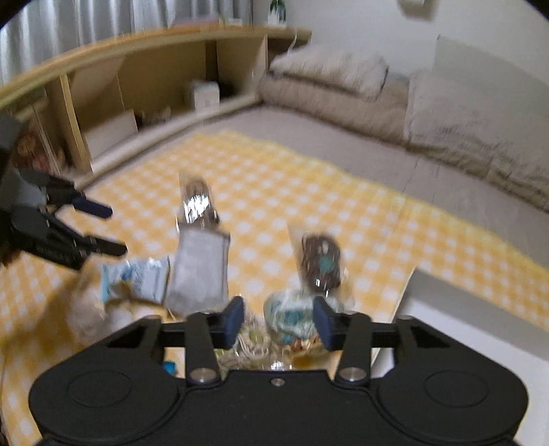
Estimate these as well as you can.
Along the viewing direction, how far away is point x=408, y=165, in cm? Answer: 58 centimetres
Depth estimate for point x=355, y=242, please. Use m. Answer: 0.38 metres
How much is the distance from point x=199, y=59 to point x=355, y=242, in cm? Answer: 93 centimetres
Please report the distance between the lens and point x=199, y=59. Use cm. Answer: 79 centimetres
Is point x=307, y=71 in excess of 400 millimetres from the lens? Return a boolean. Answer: true
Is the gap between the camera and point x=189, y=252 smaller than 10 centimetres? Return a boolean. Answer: false
